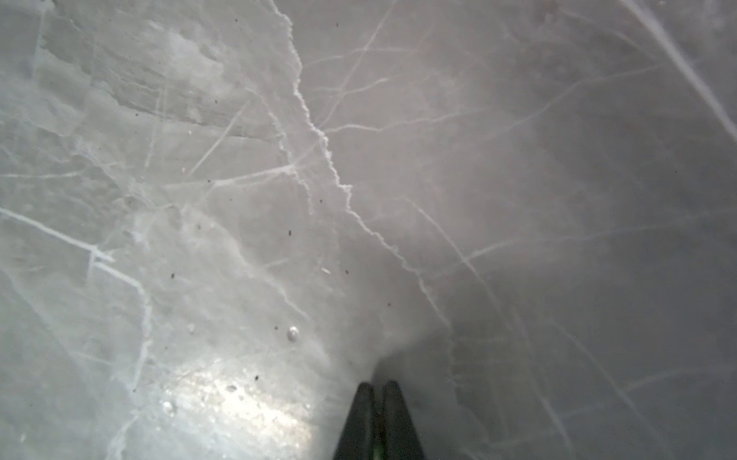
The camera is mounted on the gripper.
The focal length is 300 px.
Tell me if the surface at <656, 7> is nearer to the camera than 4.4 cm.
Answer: no
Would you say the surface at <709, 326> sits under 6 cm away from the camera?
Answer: no
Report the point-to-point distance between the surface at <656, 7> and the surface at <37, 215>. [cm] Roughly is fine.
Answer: 23 cm
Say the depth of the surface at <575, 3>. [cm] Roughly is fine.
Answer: 10 cm
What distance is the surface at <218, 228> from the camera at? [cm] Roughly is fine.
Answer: 11 cm
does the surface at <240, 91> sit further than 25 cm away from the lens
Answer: no
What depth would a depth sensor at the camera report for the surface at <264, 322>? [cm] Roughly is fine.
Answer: 10 cm
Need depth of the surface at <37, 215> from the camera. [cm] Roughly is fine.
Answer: 11 cm
